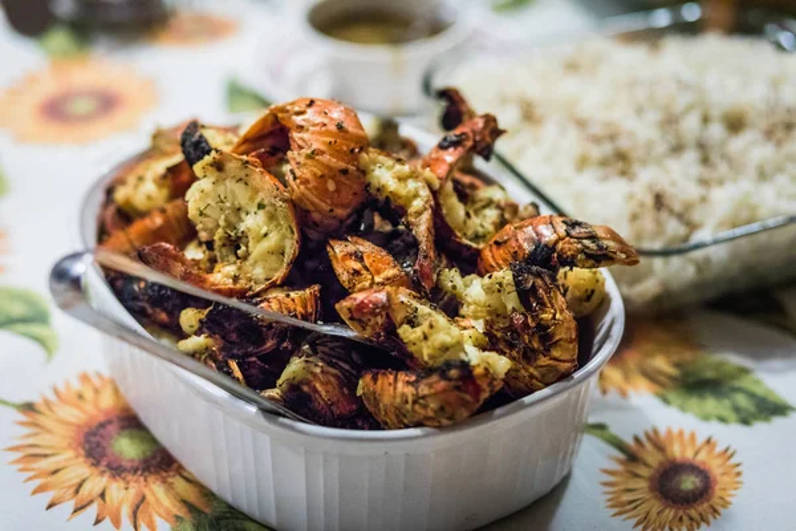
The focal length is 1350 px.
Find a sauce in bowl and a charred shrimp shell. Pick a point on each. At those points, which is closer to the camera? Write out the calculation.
Sauce in bowl: pixel (378, 27), depth ~ 96.0 cm
Charred shrimp shell: pixel (556, 246), depth ~ 57.1 cm
Comparison: 57.1 < 96.0
Answer: charred shrimp shell
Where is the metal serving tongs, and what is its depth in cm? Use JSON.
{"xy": [89, 315], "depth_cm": 57.3}
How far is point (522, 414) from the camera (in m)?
0.55
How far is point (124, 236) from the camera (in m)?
0.63
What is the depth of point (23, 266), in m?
0.76
